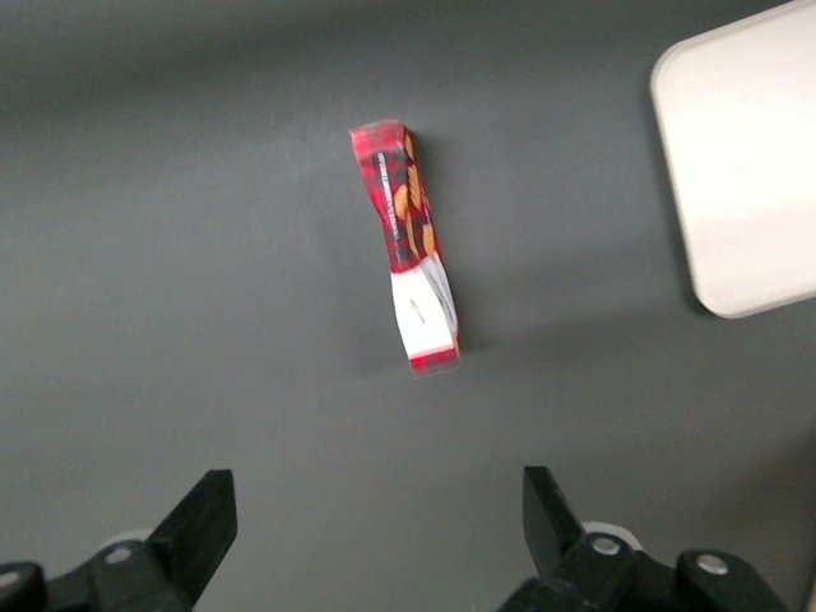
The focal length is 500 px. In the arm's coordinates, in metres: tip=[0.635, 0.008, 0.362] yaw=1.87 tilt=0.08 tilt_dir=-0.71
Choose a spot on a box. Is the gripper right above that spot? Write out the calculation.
Box: at (411, 244)
Where the gripper would land: (416, 306)
Gap right in the picture: about -0.004 m
Gap up in the picture: about 0.054 m
Picture right, in the arm's axes = (cos(yaw), sin(yaw)) = (cos(1.87), sin(1.87)) = (-0.295, 0.956)
Picture up, in the arm's axes = (-sin(yaw), cos(yaw)) = (-0.956, -0.295)
Move = gap right * picture right + gap up * picture up = -0.004 * (-0.295, 0.956) + 0.054 * (-0.956, -0.295) = (-0.050, -0.020) m
New position = tip + move = (0.635, 0.008) + (-0.050, -0.020) = (0.585, -0.012) m
Length of the move = sqrt((-0.050)^2 + (-0.020)^2) = 0.054 m
Lined up (within 0.02 m)? 0.054 >= 0.02, so no
